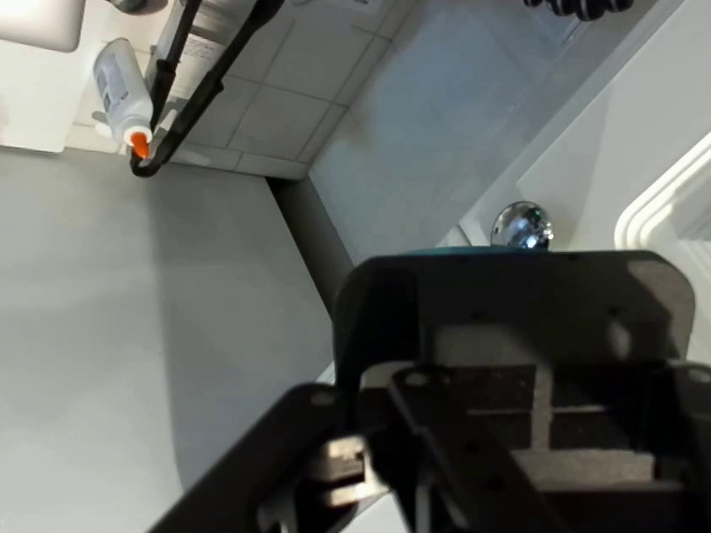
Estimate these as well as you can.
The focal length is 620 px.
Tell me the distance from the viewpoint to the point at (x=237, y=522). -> 9 cm
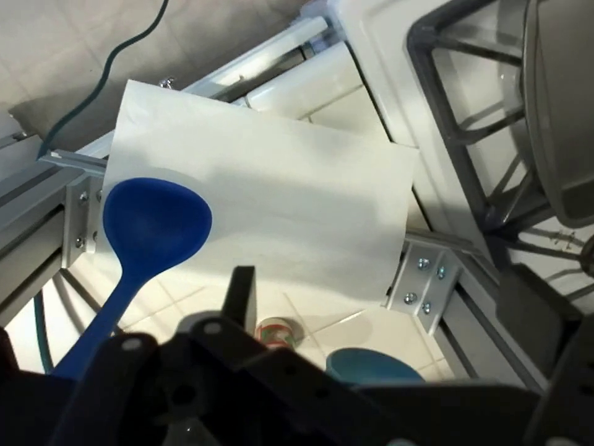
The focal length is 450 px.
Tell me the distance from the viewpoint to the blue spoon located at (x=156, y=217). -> 38 cm
